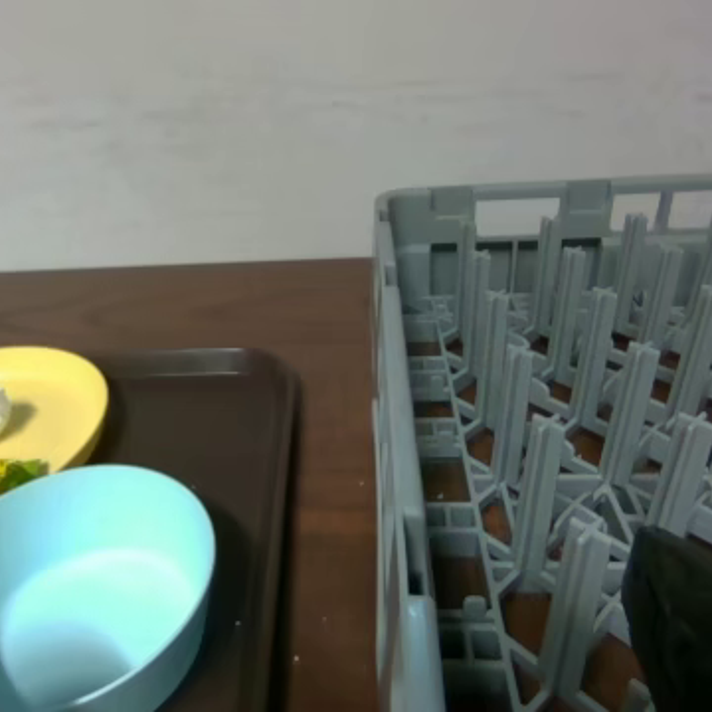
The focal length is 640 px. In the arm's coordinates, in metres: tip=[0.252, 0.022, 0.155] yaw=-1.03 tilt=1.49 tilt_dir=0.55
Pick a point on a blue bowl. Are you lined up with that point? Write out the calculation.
Blue bowl: at (95, 574)
Spot straight below the gripper: below the image
Error right in the image ~ -0.106 m
Error up in the image ~ 0.140 m
Image right, in the arm's axes = (cos(yaw), sin(yaw)) = (cos(-1.03), sin(-1.03)) = (0.515, -0.857)
Image up, in the arm's axes = (-sin(yaw), cos(yaw)) = (0.857, 0.515)
Move = error right * image right + error up * image up = -0.106 * (0.515, -0.857) + 0.140 * (0.857, 0.515) = (0.065, 0.163) m
New position = tip + move = (0.252, 0.022) + (0.065, 0.163) = (0.317, 0.185) m
Distance to move = sqrt(0.065**2 + 0.163**2) = 0.175 m
Lined up (within 0.02 m)? 0.175 >= 0.02, so no
